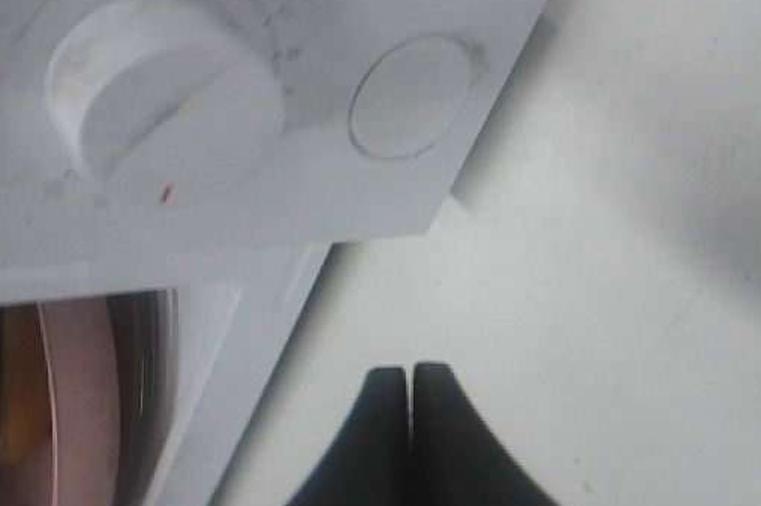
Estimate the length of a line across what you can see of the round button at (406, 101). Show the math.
Real size ≈ 3.2 cm
Edges: (372, 155), (448, 39)
Size in pixels = √((448 − 372)² + (155 − 39)²) = 139 px
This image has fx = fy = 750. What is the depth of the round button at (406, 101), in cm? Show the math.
Depth = focal length × real size ÷ size in pixels = 750 × 3.2 ÷ 139 = 17.3 cm
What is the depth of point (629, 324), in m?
0.186
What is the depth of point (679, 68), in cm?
17.6
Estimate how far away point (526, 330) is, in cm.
20.9
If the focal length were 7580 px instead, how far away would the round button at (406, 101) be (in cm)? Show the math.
Depth = focal length × real size ÷ size in pixels = 7580 × 3.2 ÷ 139 = 174.5 cm
